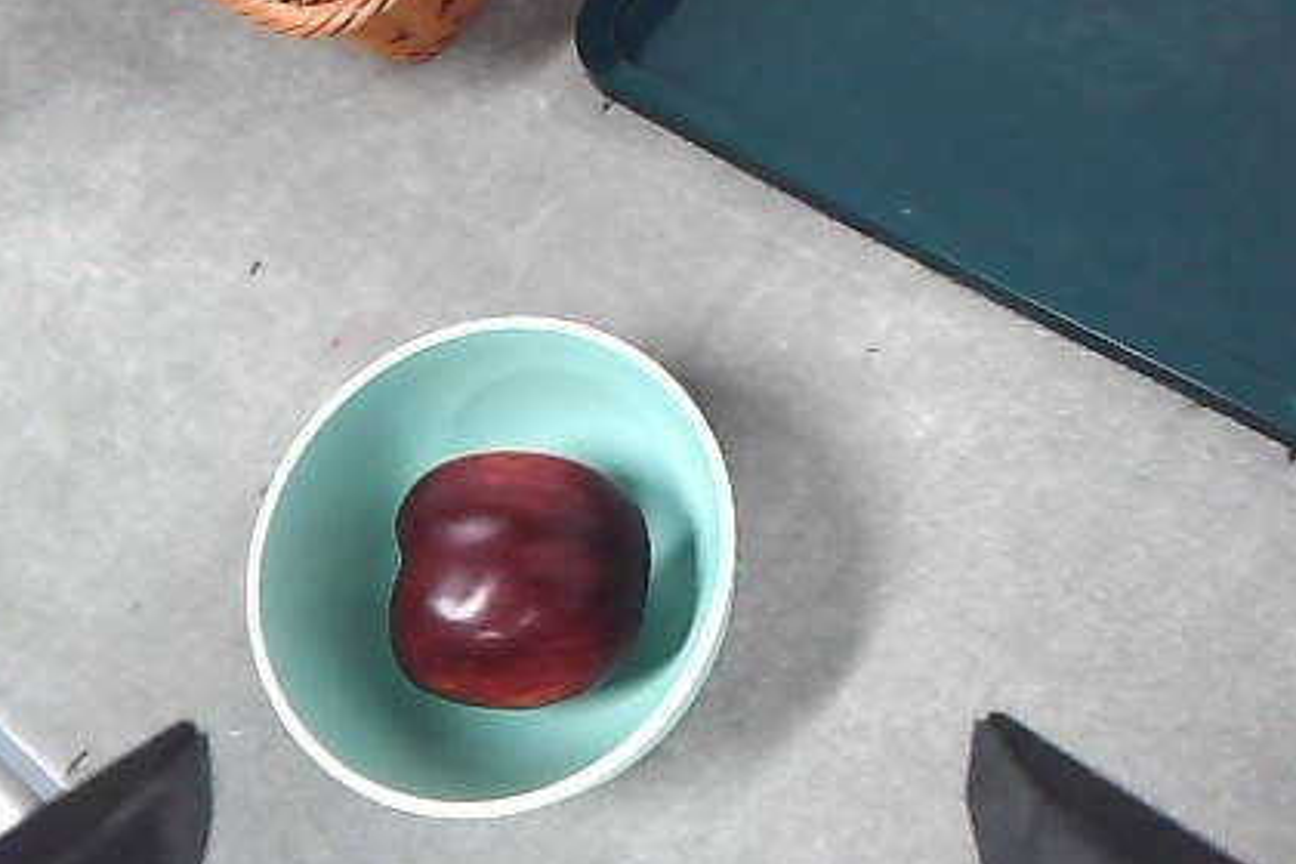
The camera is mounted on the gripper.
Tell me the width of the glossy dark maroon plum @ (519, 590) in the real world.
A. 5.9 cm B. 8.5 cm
A
